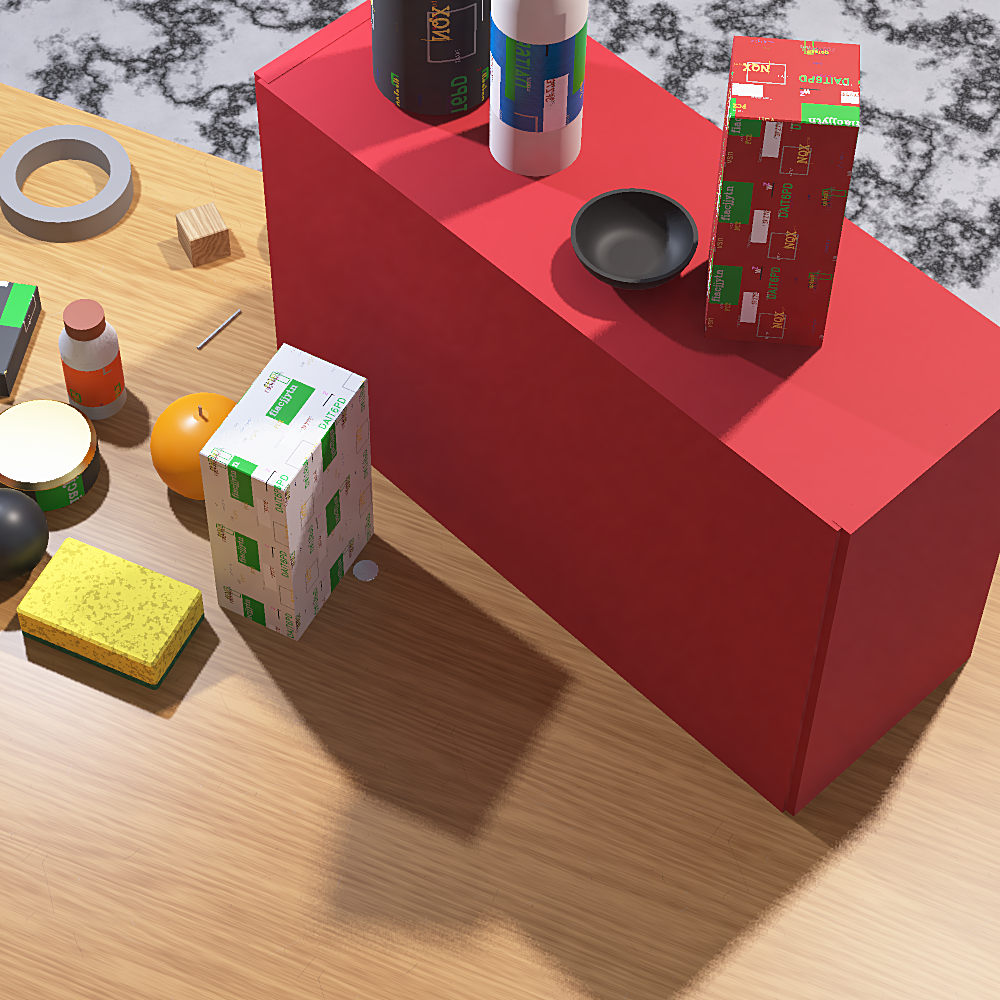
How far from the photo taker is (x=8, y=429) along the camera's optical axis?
1.939 m

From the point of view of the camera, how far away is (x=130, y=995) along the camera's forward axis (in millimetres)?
1705

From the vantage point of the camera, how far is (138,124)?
3.076 m

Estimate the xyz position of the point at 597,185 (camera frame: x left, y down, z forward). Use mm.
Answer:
(-63, -202, 1698)

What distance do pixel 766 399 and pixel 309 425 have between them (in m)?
0.335

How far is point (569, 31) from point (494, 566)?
17.76 inches

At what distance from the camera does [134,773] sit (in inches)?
71.06

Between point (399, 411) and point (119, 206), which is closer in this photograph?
point (399, 411)

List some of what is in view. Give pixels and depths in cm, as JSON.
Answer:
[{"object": "box", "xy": [781, 188], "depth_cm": 151.0}, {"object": "sponge", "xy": [111, 613], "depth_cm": 184.5}]

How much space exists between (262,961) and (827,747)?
15.68 inches

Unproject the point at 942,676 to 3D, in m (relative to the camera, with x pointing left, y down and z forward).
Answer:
(-0.310, 0.124, 1.850)

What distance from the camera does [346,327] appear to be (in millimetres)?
1864

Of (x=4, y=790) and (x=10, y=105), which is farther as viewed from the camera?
(x=10, y=105)

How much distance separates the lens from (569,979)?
171.6 centimetres

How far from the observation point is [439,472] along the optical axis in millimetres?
1887

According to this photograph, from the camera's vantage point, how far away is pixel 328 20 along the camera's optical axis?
10.452 ft

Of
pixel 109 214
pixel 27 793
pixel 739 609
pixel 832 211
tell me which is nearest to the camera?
pixel 832 211

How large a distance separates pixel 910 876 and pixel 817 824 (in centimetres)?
7.1
